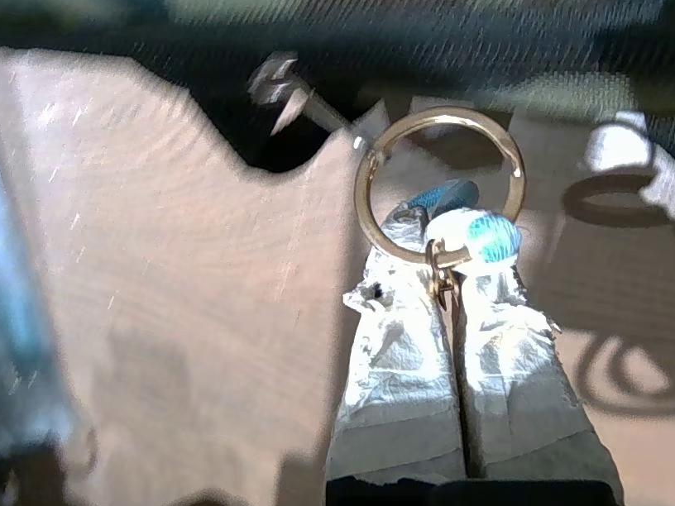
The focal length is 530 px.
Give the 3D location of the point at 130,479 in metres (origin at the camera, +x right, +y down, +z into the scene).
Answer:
(-0.187, 0.206, 0.505)

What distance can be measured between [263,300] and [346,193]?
0.099m

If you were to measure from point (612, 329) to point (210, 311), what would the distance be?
0.257 metres

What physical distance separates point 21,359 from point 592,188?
49.6 centimetres

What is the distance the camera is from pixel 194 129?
33.9 centimetres

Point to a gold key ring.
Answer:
[442, 112]

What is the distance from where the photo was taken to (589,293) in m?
0.232

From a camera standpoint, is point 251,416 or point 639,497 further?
point 251,416

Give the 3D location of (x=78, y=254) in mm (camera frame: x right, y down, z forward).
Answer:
(-203, 1, 447)

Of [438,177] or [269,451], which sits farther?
[269,451]

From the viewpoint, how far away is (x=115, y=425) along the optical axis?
0.491 meters

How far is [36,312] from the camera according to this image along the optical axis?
49.6cm

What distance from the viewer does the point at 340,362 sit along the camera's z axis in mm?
324

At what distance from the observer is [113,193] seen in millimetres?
401

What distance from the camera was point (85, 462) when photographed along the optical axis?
1.779 feet

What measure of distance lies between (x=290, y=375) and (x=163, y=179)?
155 millimetres

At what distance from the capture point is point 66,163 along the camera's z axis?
1.386 ft

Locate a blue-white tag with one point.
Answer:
(487, 236)

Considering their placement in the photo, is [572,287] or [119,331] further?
[119,331]
